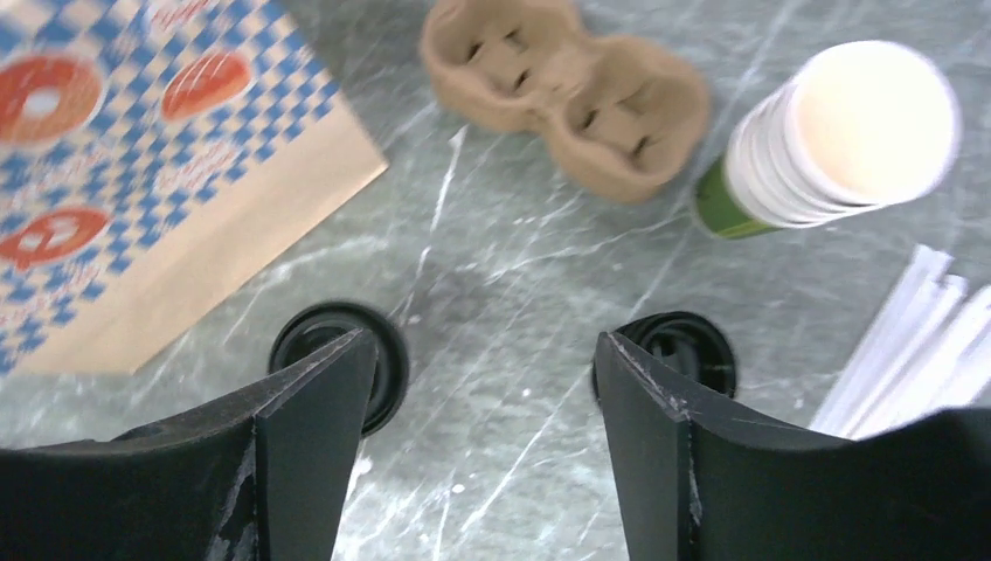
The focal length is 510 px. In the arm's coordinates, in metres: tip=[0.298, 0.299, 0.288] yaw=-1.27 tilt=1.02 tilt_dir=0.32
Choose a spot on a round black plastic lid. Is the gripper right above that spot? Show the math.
Round black plastic lid: at (328, 318)
Spot straight below the gripper: (510, 348)
Gap right in the image ≈ -0.110 m
Gap up in the image ≈ 0.017 m
Image right, in the arm's axes = (cos(yaw), sin(yaw)) = (cos(-1.27), sin(-1.27)) = (0.296, -0.955)
Image up, in the arm's axes = (-sin(yaw), cos(yaw)) = (0.955, 0.296)
Move = gap right * image right + gap up * image up = -0.110 * (0.296, -0.955) + 0.017 * (0.955, 0.296) = (-0.016, 0.110) m
Target = tip + move = (0.298, 0.299) + (-0.016, 0.110) = (0.282, 0.409) m
Distance to move = sqrt((-0.016)^2 + 0.110^2) = 0.111 m
Lined up (within 0.02 m)? 0.111 >= 0.02, so no
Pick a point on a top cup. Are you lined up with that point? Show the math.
Top cup: at (872, 119)
Spot straight below the gripper: (510, 348)
Gap right in the image ≈ 0.203 m
Gap up in the image ≈ 0.123 m
Image right, in the arm's axes = (cos(yaw), sin(yaw)) = (cos(-1.27), sin(-1.27)) = (0.296, -0.955)
Image up, in the arm's axes = (-sin(yaw), cos(yaw)) = (0.955, 0.296)
Move = gap right * image right + gap up * image up = 0.203 * (0.296, -0.955) + 0.123 * (0.955, 0.296) = (0.178, -0.157) m
Target = tip + move = (0.298, 0.299) + (0.178, -0.157) = (0.476, 0.142) m
Distance to move = sqrt(0.178^2 + (-0.157)^2) = 0.237 m
Lined up (within 0.02 m)? 0.237 >= 0.02, so no
